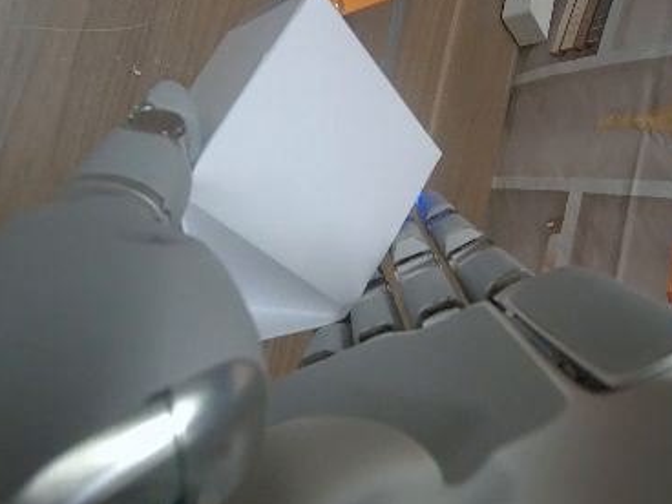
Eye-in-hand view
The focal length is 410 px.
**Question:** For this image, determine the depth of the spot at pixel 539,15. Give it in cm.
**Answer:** 55.3cm

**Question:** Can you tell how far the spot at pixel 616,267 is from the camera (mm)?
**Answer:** 450mm

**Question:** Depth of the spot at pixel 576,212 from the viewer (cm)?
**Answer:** 49.5cm

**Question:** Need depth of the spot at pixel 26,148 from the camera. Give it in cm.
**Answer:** 25.6cm

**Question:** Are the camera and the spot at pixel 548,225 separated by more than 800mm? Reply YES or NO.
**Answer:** NO

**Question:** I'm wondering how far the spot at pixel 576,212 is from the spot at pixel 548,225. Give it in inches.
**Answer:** 1.4in

